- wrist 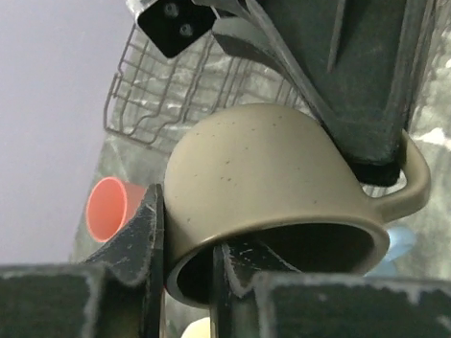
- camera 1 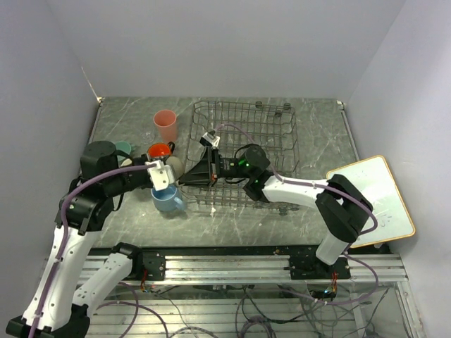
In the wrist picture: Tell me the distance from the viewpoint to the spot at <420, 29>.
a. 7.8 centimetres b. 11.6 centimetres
b. 11.6 centimetres
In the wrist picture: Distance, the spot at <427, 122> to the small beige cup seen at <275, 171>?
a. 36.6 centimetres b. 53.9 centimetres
a. 36.6 centimetres
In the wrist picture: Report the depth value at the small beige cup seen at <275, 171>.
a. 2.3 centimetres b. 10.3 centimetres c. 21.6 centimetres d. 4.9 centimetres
b. 10.3 centimetres
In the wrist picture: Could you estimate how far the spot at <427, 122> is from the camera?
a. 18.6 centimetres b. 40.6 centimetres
b. 40.6 centimetres
